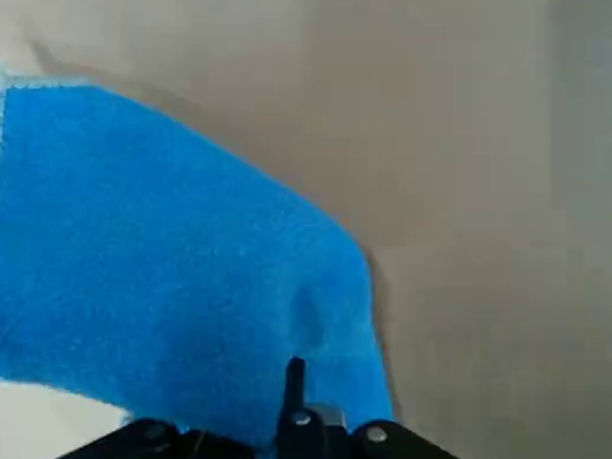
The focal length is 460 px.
Prompt: Depth reading at the spot at <306, 390>, in inches? Tell me briefly.
Response: 5.5 inches or so.

Prompt: What is the depth value of the spot at <336, 166>, in inches? Tell me briefly.
Response: 6.1 inches from the camera.

Prompt: What's the z-distance of the spot at <423, 325> from the camera, in inches? Tell me briefly.
Response: I'd estimate 7.1 inches.

Prompt: how far away is the spot at <107, 400> from the camera in this shot
(in inches) Tell me briefly.
Response: Depth: 5.7 inches.

